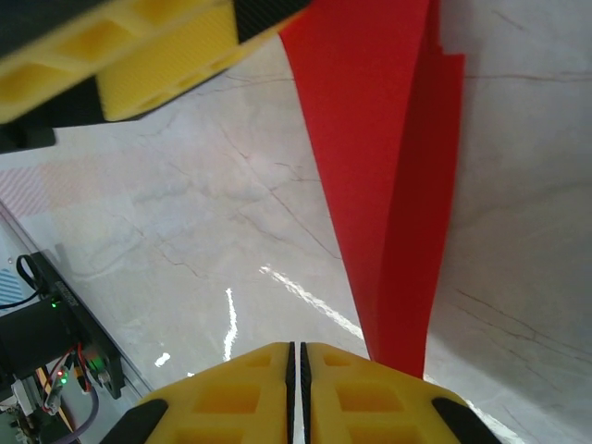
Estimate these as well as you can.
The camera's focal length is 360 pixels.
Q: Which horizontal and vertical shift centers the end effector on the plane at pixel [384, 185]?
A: Before approaching the plane at pixel [384, 185], the arm must first move 21 mm to the right and 41 mm up.
